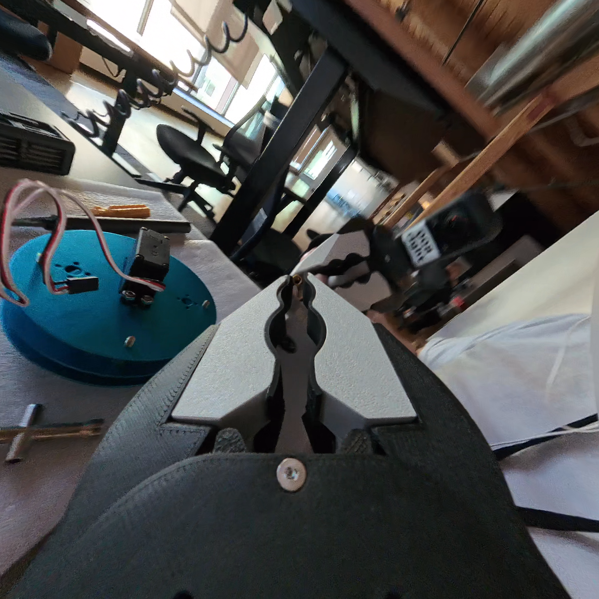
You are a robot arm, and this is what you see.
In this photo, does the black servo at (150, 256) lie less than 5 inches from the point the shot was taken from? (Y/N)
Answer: N
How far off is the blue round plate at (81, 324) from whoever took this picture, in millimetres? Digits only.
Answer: 137
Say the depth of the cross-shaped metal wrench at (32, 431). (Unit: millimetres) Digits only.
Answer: 120
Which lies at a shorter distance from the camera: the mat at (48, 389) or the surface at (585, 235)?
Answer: mat at (48, 389)
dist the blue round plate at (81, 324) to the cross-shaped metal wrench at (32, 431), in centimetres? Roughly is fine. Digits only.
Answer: 5
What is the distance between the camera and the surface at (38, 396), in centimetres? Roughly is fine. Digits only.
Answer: 14
